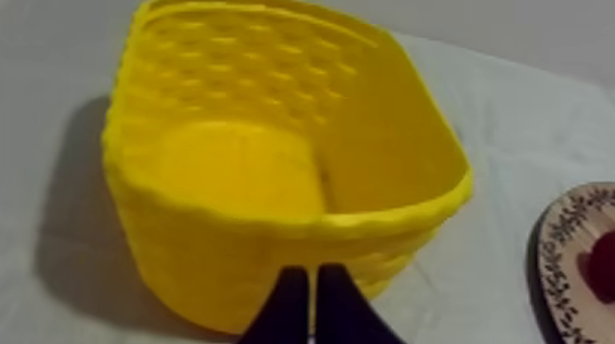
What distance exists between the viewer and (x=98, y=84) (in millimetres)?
482

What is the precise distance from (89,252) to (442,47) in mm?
510

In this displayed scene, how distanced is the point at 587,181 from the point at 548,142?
0.063 metres

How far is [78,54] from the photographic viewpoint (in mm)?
514

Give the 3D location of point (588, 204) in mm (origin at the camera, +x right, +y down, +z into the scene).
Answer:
(260, 30, 489)

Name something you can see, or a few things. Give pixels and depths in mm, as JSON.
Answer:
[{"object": "basket", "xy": [274, 165], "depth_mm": 450}]

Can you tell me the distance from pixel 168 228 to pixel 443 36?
54.4 centimetres

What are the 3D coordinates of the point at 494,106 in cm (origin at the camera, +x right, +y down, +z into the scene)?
(20.5, -7.1, 61.0)

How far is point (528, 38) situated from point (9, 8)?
2.068 ft

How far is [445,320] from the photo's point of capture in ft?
1.206

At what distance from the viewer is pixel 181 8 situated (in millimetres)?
396

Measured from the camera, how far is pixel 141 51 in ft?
1.201

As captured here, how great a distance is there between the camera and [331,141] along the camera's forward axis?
1.521ft

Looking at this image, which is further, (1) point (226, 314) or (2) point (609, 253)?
(2) point (609, 253)

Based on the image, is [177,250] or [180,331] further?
[180,331]

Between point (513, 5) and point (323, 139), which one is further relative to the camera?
point (513, 5)

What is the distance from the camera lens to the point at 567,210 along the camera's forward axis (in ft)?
1.556

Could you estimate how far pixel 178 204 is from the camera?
0.238 metres
